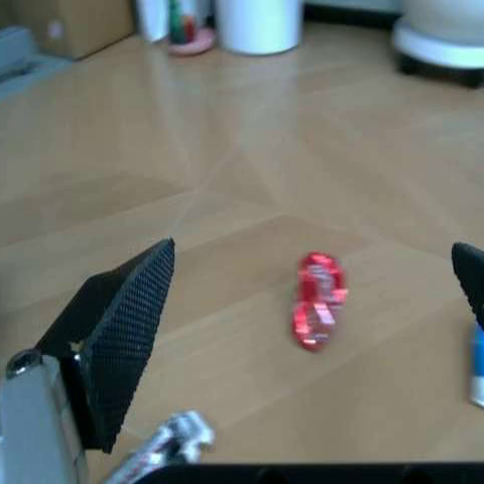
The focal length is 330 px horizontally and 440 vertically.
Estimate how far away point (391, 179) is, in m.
0.740
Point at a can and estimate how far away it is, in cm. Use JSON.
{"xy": [318, 299], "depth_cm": 47.2}
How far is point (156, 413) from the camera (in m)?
0.417
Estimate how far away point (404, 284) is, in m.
0.550
